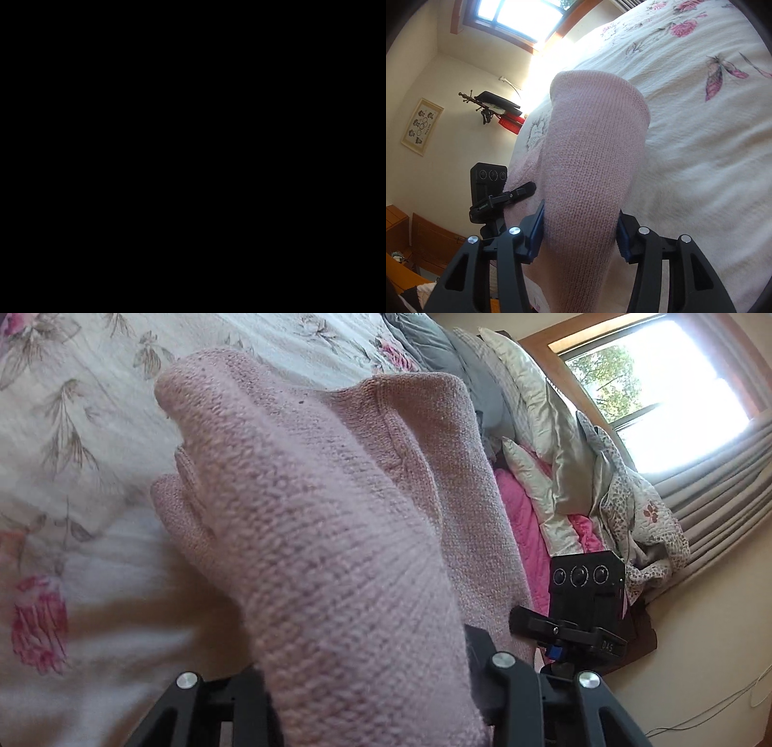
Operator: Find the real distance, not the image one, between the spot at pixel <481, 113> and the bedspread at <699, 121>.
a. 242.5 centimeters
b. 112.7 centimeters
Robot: a
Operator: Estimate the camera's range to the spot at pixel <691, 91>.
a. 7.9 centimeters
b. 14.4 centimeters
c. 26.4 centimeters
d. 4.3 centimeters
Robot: b
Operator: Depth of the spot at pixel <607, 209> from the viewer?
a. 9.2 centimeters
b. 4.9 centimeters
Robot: a
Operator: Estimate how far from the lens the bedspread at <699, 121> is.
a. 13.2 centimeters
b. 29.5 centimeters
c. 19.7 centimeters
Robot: a
